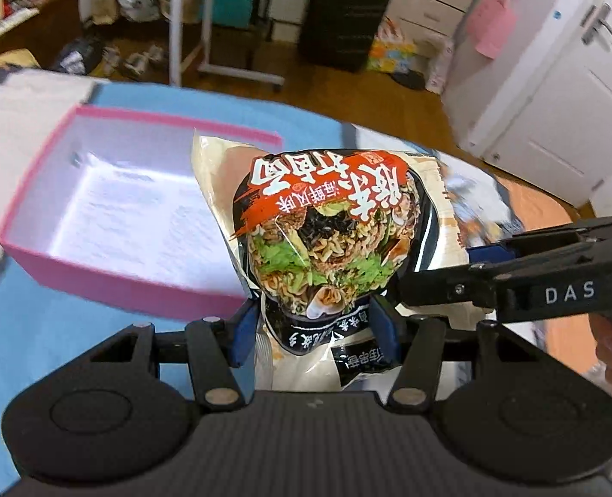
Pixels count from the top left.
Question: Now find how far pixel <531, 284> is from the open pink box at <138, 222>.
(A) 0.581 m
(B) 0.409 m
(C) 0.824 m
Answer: B

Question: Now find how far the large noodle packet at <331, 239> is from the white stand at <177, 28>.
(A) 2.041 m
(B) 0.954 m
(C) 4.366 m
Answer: B

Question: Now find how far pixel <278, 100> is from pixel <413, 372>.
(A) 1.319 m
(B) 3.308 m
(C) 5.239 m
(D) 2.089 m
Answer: A

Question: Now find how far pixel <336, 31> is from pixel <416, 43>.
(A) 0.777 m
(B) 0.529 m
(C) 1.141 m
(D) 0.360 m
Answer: B

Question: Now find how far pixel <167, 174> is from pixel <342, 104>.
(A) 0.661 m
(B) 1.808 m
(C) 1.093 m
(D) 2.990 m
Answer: C

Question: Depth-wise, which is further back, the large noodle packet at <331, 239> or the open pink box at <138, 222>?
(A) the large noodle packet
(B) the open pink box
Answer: B

